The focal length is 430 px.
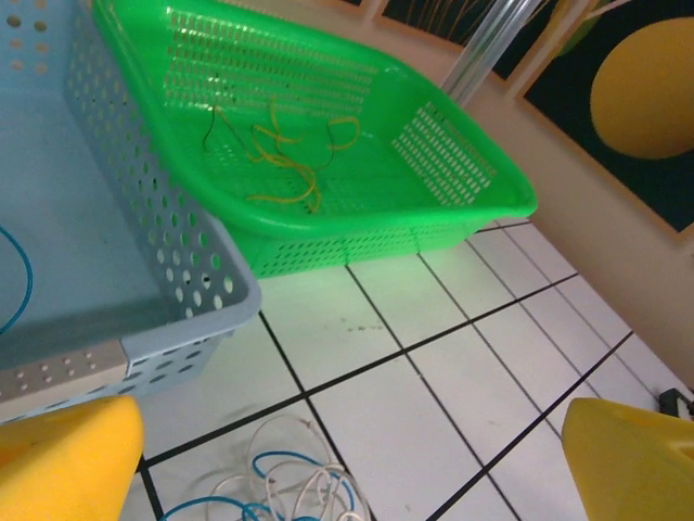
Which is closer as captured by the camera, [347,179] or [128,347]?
[128,347]

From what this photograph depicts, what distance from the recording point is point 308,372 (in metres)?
0.284

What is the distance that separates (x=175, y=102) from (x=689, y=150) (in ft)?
2.061

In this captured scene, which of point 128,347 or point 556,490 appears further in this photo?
point 556,490

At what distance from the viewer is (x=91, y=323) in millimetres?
235

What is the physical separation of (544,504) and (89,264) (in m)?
0.347

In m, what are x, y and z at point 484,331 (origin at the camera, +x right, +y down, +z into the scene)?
(0.132, 0.065, 0.407)

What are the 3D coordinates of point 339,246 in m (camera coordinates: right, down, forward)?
(-0.004, -0.012, 0.312)

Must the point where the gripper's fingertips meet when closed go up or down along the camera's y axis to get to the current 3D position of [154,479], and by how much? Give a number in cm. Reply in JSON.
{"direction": "down", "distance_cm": 6.9}

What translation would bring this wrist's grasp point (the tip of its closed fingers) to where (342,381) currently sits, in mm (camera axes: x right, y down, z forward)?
(-3, 47, 199)

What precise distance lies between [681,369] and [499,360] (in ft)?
1.257

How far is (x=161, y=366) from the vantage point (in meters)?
0.199

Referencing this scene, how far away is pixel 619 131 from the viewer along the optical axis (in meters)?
0.609

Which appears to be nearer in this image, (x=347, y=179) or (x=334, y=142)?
(x=347, y=179)

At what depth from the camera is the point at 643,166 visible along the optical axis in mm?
594

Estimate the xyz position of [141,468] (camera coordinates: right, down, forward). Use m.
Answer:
(-0.098, 0.099, 0.204)

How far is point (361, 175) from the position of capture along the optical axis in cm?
48.1

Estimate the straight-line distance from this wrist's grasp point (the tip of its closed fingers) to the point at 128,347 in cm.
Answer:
9.9

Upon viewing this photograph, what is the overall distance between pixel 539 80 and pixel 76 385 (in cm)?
74.7

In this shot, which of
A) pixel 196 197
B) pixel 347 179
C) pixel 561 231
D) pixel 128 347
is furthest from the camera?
pixel 561 231

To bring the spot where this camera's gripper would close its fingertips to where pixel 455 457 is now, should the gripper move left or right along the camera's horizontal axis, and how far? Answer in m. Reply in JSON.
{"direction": "right", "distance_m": 0.075}

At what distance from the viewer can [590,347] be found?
48.3cm

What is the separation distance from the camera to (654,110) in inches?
22.72

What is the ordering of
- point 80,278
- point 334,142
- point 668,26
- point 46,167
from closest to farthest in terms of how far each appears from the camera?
point 80,278, point 46,167, point 334,142, point 668,26

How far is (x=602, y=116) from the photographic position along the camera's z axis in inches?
24.48

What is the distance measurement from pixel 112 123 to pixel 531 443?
1.273 feet

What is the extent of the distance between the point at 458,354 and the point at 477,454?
0.085m
